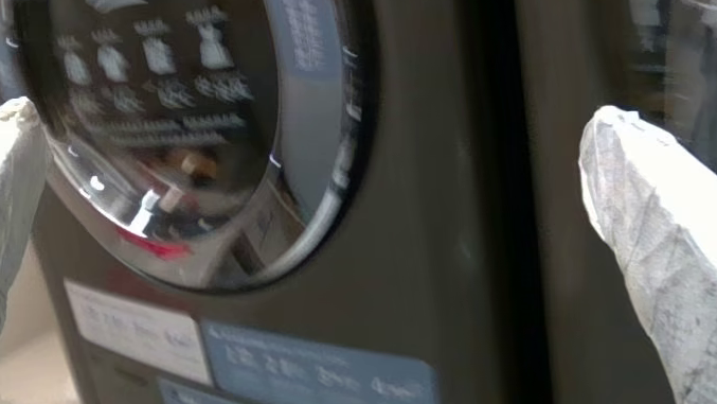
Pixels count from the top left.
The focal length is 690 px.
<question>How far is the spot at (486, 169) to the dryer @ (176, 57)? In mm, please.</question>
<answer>The spot at (486, 169) and the dryer @ (176, 57) are 364 mm apart.</answer>
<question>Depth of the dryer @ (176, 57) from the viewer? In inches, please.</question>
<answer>The dryer @ (176, 57) sits 29.2 in from the camera.</answer>
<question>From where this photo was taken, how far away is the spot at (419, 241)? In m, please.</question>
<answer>From the lens, the spot at (419, 241) is about 0.628 m away.</answer>
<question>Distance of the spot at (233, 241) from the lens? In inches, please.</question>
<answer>Measured from the camera, the spot at (233, 241) is 29.7 in away.</answer>
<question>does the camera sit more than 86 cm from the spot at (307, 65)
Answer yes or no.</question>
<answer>no</answer>
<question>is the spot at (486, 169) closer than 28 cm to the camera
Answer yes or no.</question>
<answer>no</answer>
